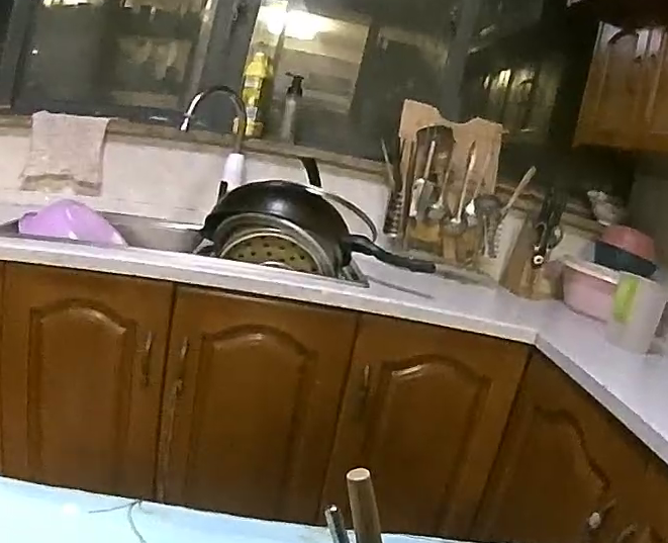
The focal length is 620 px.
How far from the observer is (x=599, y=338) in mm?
1290

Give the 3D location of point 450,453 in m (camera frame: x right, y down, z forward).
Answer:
(0.241, 0.373, 1.238)

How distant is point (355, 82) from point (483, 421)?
1040mm

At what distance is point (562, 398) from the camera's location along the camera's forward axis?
3.410 ft

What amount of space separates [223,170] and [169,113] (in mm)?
378

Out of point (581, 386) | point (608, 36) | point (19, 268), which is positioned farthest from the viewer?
point (608, 36)

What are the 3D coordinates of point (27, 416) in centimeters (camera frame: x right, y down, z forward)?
(-63.1, 26.3, 114.6)

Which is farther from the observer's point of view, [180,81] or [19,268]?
[180,81]

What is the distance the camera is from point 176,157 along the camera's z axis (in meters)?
1.602

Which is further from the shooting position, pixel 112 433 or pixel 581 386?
pixel 112 433

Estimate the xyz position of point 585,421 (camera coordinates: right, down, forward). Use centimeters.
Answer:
(41.3, 23.2, 94.3)

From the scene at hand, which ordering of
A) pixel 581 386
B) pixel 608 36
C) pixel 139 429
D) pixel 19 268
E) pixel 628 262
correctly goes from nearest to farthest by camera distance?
1. pixel 581 386
2. pixel 19 268
3. pixel 139 429
4. pixel 628 262
5. pixel 608 36

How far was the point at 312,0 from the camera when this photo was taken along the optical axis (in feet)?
5.664

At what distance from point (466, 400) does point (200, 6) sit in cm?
133.1

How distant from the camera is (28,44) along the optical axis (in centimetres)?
166.3

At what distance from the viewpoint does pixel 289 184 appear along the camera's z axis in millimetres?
1291

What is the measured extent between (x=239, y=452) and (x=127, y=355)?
11.64 inches

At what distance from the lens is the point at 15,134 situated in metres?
1.560

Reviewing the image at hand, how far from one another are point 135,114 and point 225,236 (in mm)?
692

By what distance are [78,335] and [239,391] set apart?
0.334 metres

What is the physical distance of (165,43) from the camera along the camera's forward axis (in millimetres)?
1704

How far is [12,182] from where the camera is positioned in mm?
1572

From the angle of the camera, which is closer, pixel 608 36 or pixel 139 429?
pixel 139 429
